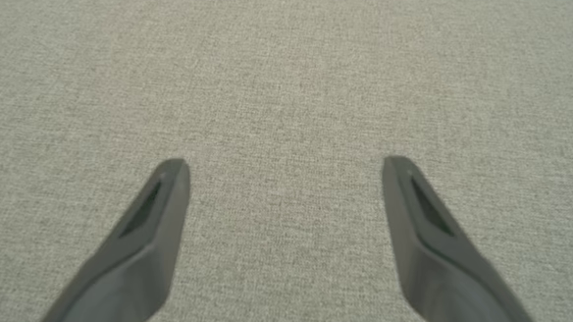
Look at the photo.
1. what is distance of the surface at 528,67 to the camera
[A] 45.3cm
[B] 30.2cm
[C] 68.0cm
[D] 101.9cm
B
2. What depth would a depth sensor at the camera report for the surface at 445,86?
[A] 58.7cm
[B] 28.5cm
B
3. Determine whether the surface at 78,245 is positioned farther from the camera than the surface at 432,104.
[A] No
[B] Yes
A
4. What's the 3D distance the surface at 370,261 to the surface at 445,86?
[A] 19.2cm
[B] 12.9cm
B
